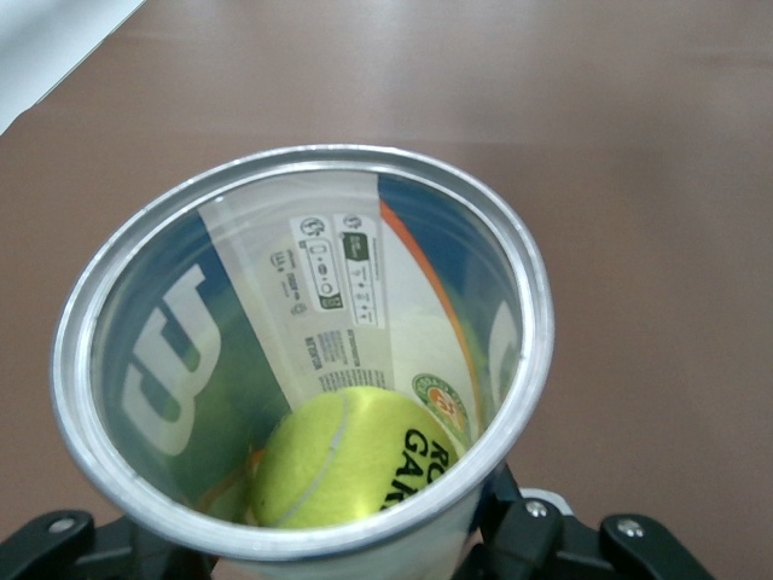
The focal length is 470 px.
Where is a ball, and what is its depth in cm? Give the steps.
Location: (344, 467)
Edges: (248, 502), (431, 414)
Size in the image = √((431 - 248)² + (502 - 414)²) = 203 px
Actual size ≈ 6.4 cm
Distance from the camera = focal length × actual size / size in the image = 470 × 6.4 / 203 = 14.8 cm
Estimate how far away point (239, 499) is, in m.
0.143
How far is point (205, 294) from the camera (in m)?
0.128
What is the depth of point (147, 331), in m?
0.113
